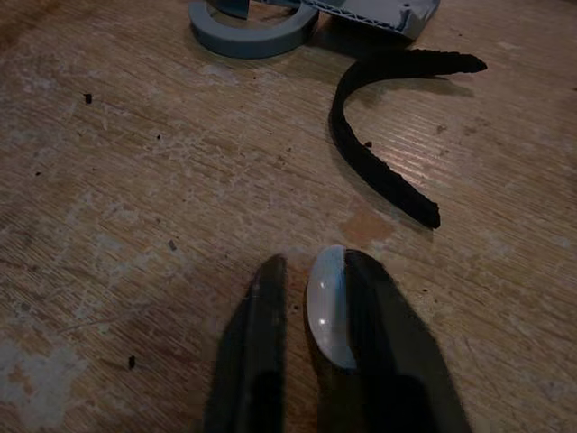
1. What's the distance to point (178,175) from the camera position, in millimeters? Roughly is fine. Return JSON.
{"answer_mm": 134}
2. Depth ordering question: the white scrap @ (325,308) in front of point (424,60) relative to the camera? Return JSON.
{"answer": true}
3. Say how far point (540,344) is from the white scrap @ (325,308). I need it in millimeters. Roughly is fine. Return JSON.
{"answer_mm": 61}
